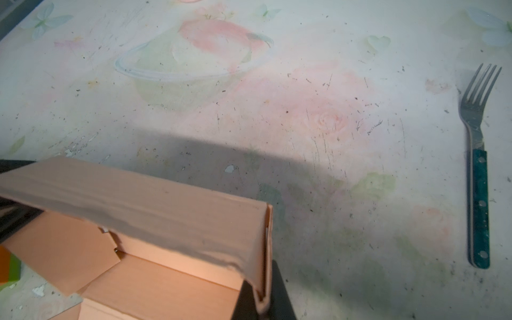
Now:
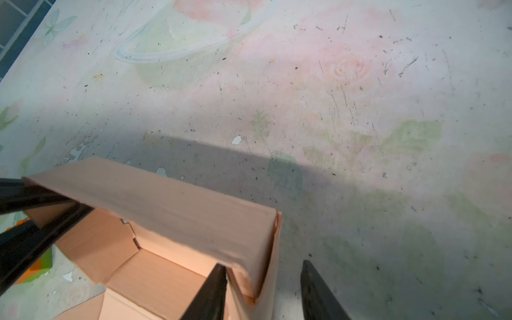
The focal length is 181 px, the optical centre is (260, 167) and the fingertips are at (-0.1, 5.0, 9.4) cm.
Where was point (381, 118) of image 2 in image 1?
[351, 167]
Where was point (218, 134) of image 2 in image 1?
[212, 160]
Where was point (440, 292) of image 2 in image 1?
[385, 317]
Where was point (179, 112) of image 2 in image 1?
[176, 134]
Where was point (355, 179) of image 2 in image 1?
[328, 217]
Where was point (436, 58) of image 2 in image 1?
[395, 125]
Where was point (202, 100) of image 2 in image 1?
[200, 126]
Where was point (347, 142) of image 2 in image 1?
[324, 184]
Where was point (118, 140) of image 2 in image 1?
[110, 153]
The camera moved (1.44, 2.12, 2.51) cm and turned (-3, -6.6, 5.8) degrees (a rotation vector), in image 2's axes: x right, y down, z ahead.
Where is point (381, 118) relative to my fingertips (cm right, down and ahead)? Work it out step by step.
Same point in image 1: (351, 167)
Lens distortion: small, but non-square pixels can throw off triangulation
Depth ≈ 17.6 cm
Right of the camera ≈ 11.7 cm
Down from the camera ≈ -4.5 cm
Offset = (right, down, depth) - fingertips = (11.7, -4.5, 17.6) - (-0.1, 5.0, 9.4) = (11.8, -9.5, 8.2) cm
Is that point where the fingertips would close? no
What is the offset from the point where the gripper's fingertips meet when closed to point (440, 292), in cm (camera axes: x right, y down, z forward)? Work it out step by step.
Same point in image 1: (385, 317)
Lens distortion: small, but non-square pixels can throw off triangulation
Depth ≈ 12.9 cm
Right of the camera ≈ 12.9 cm
Down from the camera ≈ 8.4 cm
Offset = (right, down, depth) - fingertips = (12.9, 8.4, 12.9) - (-0.1, 5.0, 9.4) = (13.0, 3.4, 3.5) cm
Is that point where the fingertips would close? no
